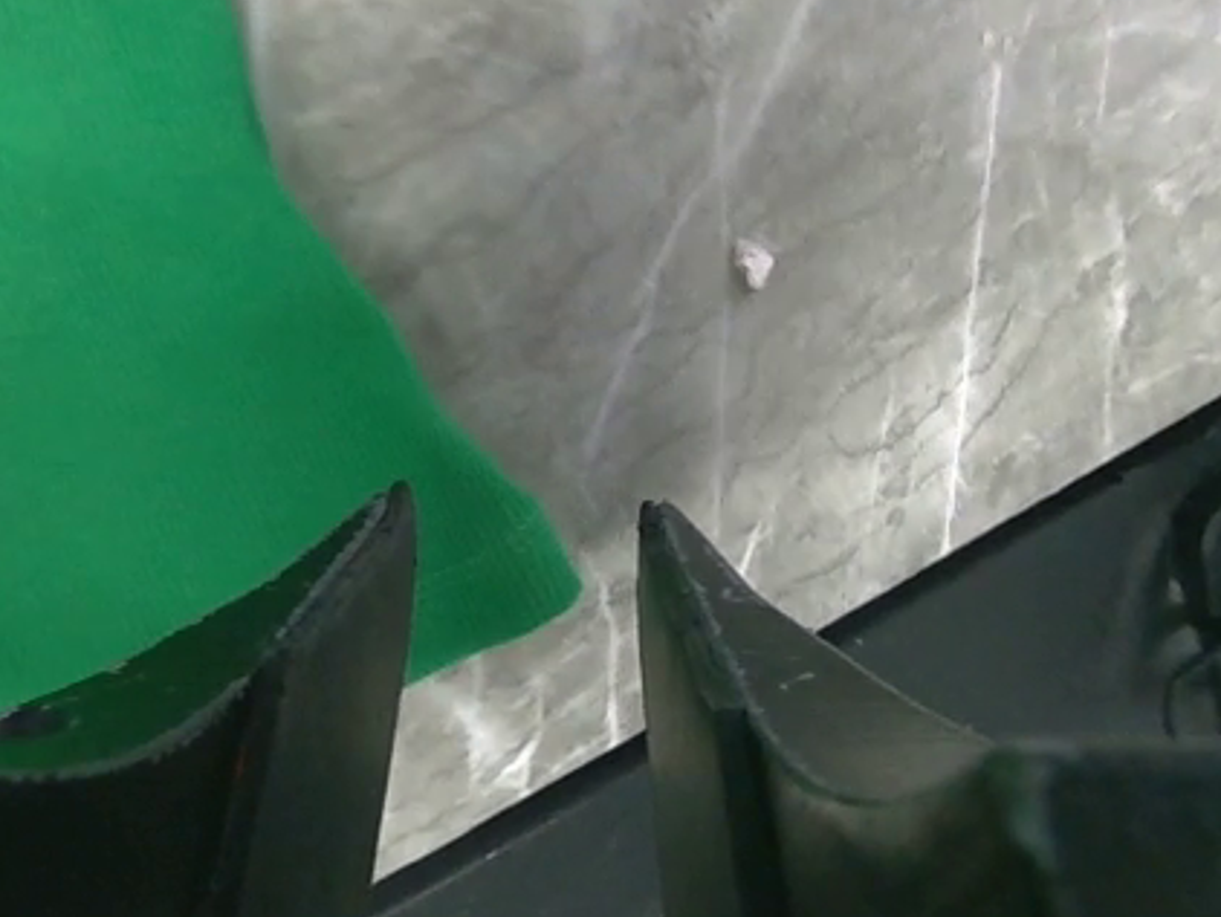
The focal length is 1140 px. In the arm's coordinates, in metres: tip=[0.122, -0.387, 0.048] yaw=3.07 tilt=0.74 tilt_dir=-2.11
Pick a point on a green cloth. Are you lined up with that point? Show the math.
Green cloth: at (15, 374)
Spot straight below the gripper: (452, 455)
Gap right in the image ≈ -0.061 m
Gap up in the image ≈ 0.018 m
Image right, in the arm's axes = (cos(yaw), sin(yaw)) = (cos(3.07), sin(3.07)) = (-0.997, 0.072)
Image up, in the arm's axes = (-sin(yaw), cos(yaw)) = (-0.072, -0.997)
Move = gap right * image right + gap up * image up = -0.061 * (-0.997, 0.072) + 0.018 * (-0.072, -0.997) = (0.060, -0.022) m
Goal = tip + move = (0.122, -0.387) + (0.060, -0.022) = (0.182, -0.409) m
Distance to move = sqrt(0.060^2 + (-0.022)^2) = 0.064 m
Lined up (within 0.02 m)? 0.064 >= 0.02, so no
